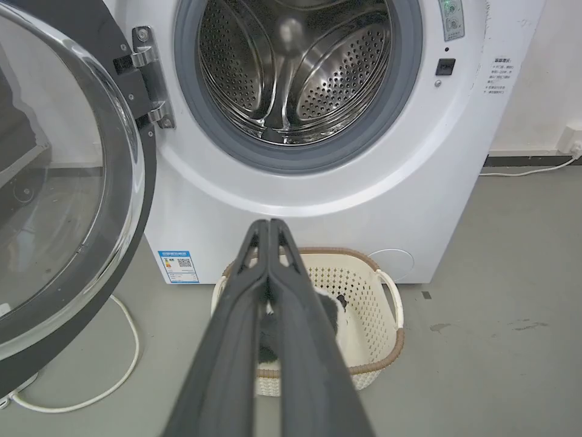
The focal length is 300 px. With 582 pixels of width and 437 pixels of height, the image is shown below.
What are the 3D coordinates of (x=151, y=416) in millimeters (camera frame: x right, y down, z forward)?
(-247, 350, 507)

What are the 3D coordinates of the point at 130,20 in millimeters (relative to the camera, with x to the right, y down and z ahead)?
(-211, -261, 362)

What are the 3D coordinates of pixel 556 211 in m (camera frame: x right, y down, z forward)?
(0.813, -0.021, 0.908)

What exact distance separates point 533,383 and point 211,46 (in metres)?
0.81

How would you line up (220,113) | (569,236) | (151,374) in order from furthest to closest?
(569,236), (151,374), (220,113)

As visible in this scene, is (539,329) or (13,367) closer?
(13,367)

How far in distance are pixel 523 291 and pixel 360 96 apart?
615 mm

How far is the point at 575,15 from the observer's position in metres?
0.79

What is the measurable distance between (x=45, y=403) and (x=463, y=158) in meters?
0.86

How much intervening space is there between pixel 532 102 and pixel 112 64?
3.896ft

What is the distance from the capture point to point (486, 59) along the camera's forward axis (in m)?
0.38

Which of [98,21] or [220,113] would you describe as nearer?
[98,21]

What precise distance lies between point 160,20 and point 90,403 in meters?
0.66

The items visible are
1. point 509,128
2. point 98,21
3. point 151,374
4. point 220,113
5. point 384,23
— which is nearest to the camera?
point 98,21

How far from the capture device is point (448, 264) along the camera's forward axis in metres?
0.76

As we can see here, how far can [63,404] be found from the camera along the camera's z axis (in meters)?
0.52

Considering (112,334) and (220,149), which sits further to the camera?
(112,334)

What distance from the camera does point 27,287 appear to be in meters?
0.29

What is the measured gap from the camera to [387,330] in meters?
0.50

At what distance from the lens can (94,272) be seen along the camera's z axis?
0.974ft

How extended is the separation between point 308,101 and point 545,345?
0.67 metres

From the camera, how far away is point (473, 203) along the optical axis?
94.8 cm

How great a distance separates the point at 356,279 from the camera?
603mm
